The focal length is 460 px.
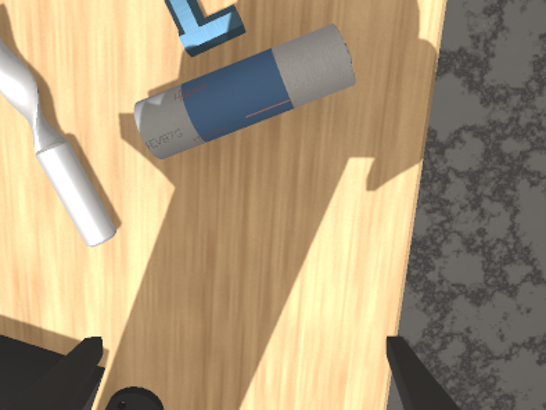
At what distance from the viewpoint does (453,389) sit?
1.20m

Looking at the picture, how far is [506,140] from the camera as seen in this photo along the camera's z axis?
98.0cm

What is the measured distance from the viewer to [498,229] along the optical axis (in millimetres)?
1050

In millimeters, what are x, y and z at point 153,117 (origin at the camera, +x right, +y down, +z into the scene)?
(-38, -28, 143)

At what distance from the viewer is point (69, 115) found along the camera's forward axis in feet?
0.54

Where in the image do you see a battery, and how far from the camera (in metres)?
(245, 93), 0.139 metres

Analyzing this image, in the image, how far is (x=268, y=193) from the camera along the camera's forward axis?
0.17 meters

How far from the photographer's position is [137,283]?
185 mm

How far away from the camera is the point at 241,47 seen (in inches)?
6.06

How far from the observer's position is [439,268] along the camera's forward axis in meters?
1.09
